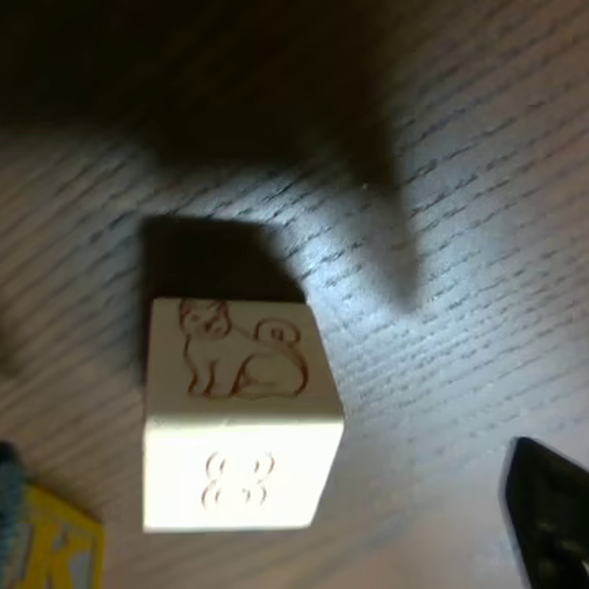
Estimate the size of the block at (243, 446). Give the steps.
True span: about 4.0 cm
Endpoints: (243, 301), (243, 529)
Span in pixels = 529 - 301 = 228 px
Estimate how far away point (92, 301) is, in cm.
10.0
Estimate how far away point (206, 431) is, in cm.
7.8
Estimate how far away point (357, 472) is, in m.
0.139
